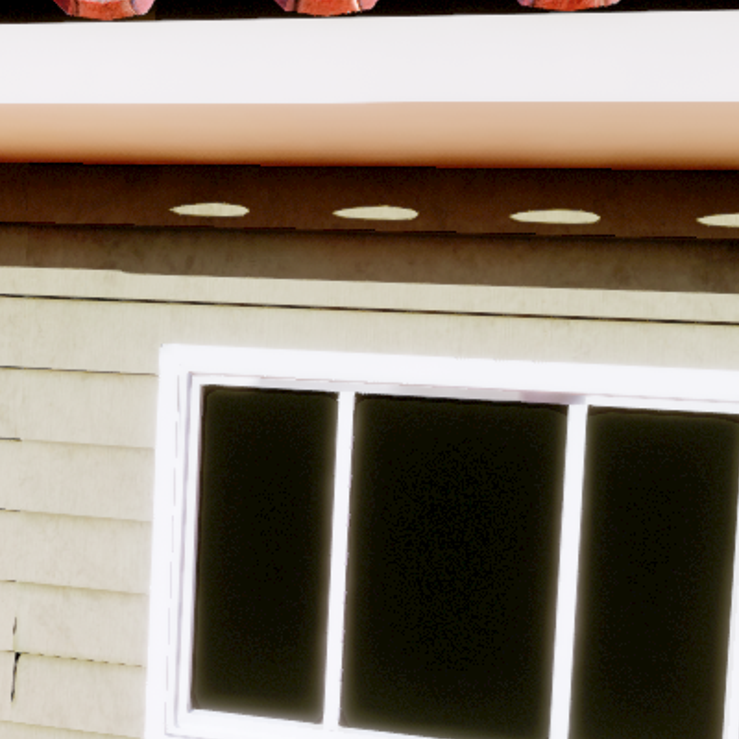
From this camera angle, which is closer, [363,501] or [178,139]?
[178,139]

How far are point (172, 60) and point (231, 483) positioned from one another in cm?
130

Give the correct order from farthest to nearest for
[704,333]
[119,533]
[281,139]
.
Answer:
[119,533] > [704,333] > [281,139]

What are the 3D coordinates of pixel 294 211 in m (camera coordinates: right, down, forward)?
(-0.25, -0.52, 1.91)

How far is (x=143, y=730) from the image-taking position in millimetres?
1995

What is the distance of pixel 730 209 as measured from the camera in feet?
6.03

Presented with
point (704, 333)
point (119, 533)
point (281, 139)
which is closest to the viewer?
point (281, 139)

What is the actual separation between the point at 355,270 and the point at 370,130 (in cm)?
46

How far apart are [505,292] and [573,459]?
570mm

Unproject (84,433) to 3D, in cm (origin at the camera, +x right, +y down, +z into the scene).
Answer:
(-98, 22, 198)

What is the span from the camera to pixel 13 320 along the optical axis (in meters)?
1.99

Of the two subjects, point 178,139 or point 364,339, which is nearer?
point 178,139

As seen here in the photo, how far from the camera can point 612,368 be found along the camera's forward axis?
187cm

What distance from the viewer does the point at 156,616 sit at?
1.98 meters

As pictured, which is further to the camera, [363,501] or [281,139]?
[363,501]

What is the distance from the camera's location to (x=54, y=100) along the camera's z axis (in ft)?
4.76

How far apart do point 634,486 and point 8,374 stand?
214cm

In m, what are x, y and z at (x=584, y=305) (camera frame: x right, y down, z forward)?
(0.66, -0.20, 1.87)

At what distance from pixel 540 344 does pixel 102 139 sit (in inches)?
57.9

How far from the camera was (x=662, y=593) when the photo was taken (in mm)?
1940

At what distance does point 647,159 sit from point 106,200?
1.71m

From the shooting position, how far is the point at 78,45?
144cm

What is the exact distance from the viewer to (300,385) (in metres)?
1.96
